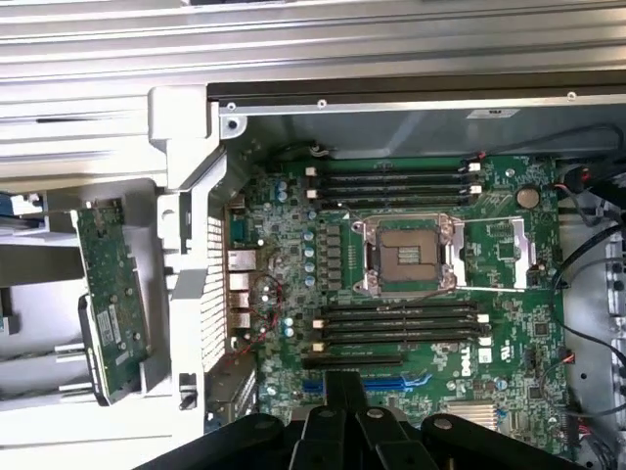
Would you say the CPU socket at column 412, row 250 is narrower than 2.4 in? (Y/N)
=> N
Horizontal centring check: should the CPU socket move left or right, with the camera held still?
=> left
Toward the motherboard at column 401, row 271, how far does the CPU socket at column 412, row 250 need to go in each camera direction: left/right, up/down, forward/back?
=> 0.4 in left, 0.8 in down and 0.1 in back
